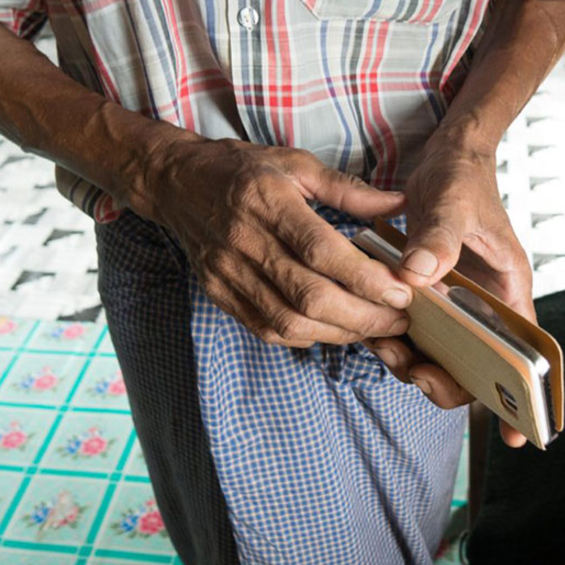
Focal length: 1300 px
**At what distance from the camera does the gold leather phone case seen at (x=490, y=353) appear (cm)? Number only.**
66.0

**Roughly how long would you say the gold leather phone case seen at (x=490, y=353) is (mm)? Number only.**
140

